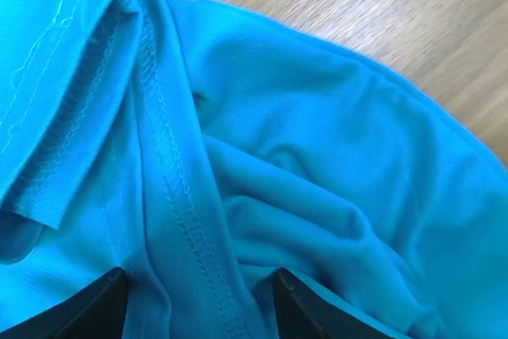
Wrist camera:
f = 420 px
**Question:** How far must I translate sideways so my jaws align with the fabric @ (82,124)?
**Answer:** 3.5 centimetres left

**Question:** Along the approach direction, how far is the fabric @ (82,124) past the fingertips?
**Answer:** 2.5 centimetres

